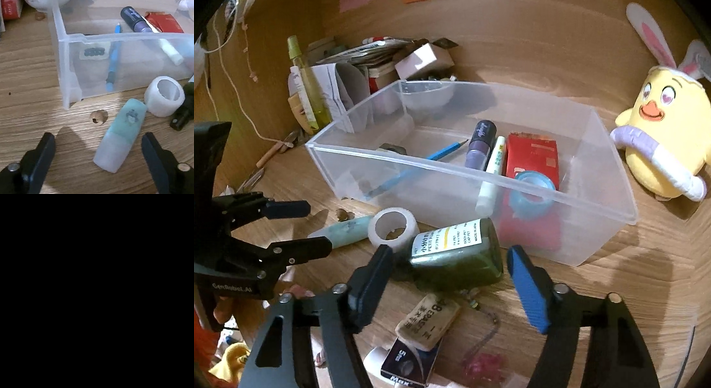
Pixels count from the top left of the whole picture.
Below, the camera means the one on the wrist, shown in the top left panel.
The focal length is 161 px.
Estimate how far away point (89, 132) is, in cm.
13.9
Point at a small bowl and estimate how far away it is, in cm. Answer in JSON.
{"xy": [37, 0], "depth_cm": 21.1}
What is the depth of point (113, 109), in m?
0.156
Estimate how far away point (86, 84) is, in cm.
13.5
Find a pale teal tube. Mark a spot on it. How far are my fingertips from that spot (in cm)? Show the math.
Where the fingertips would meet: pixel (97, 136), depth ~ 13.1 cm
Pale teal tube: pixel (121, 134), depth ~ 12.6 cm
Ahead = object depth - fingertip depth = 12.6 - 13.1 = -0.5 cm
Right of the fingertips ~ 1.9 cm
Down from the fingertips ~ -0.2 cm
Total distance = sqrt(ahead**2 + right**2 + down**2) = sqrt((-0.5)**2 + 1.9**2 + (-0.2)**2) = 2.0 cm
